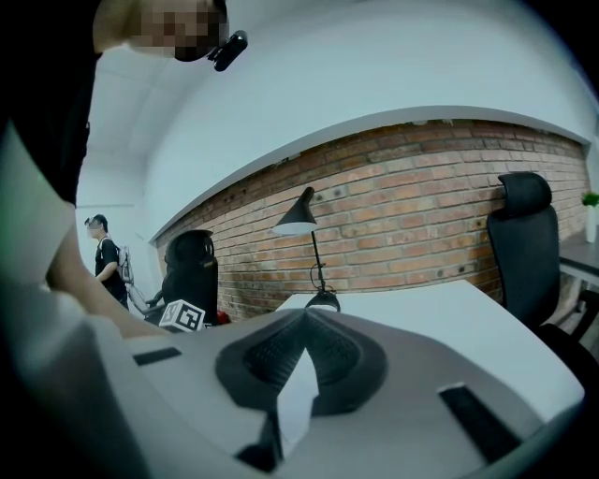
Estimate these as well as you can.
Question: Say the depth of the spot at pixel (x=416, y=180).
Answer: About 46.9 cm.

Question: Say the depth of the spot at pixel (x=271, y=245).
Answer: About 77.7 cm.

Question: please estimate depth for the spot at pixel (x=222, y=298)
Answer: About 104.7 cm.

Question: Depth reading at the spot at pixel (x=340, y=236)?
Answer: About 62.3 cm.

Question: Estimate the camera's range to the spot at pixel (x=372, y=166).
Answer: About 53.2 cm.

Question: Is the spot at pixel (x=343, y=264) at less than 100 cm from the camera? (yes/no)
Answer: Yes.

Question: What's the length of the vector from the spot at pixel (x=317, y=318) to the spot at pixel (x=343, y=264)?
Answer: About 56.8 cm.

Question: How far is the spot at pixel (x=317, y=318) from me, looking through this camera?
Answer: About 9.2 cm.

